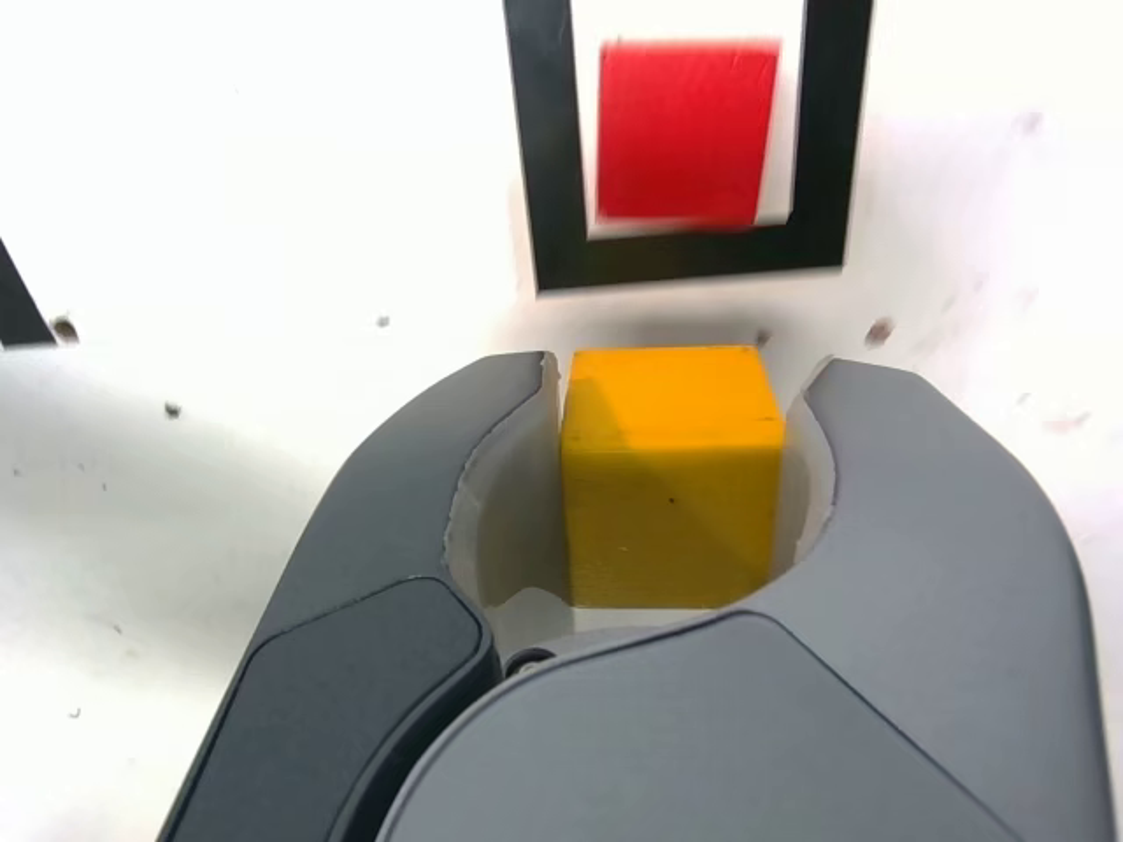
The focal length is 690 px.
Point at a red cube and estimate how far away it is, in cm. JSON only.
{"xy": [685, 106], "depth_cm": 15.6}
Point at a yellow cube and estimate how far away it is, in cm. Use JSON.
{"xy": [711, 446], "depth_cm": 11.3}
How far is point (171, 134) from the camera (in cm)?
20.1
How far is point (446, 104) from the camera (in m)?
0.195
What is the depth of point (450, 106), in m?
0.195
